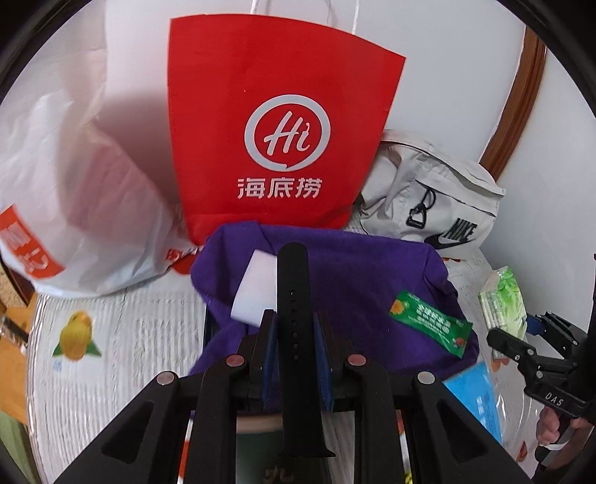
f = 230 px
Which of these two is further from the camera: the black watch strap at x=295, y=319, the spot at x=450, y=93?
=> spot at x=450, y=93
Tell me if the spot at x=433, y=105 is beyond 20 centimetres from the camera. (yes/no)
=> Yes
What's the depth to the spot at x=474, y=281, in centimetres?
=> 36.3
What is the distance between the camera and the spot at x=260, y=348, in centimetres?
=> 8.7
